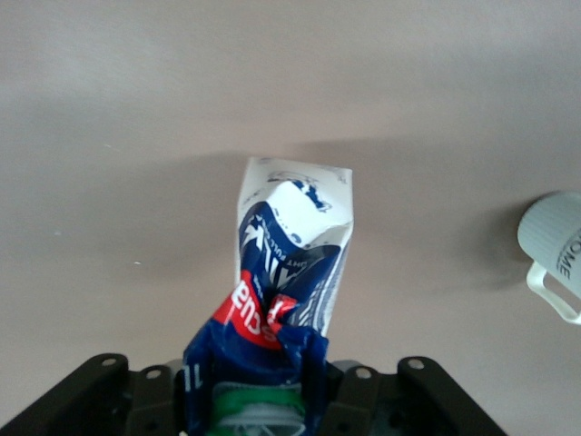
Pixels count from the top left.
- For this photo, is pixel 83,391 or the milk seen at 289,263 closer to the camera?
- pixel 83,391
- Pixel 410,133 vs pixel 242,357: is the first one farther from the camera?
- yes
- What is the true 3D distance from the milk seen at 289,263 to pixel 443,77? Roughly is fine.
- 25 cm
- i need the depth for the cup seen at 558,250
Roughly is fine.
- 31 cm
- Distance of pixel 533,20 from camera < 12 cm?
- no
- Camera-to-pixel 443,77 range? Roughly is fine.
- 31 cm
